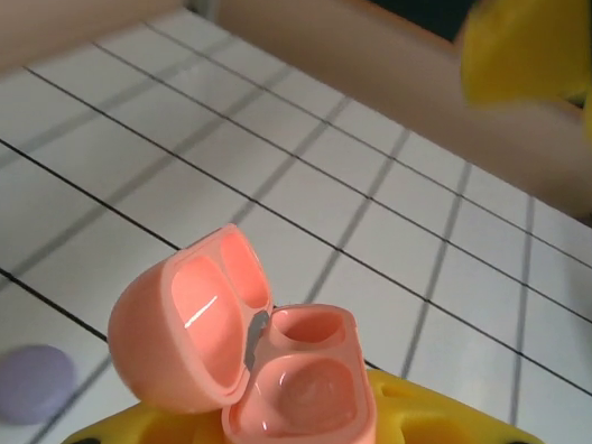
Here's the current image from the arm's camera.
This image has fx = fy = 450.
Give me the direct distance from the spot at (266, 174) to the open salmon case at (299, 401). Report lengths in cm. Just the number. 43.0
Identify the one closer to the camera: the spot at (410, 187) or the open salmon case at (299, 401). open salmon case at (299, 401)
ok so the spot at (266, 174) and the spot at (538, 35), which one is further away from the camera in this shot spot at (266, 174)
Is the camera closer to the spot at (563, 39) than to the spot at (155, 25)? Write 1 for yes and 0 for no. 1
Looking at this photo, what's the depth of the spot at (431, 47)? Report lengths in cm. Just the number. 64.9
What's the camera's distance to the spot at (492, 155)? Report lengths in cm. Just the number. 69.5
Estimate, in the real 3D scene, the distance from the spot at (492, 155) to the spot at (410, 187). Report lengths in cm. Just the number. 22.5
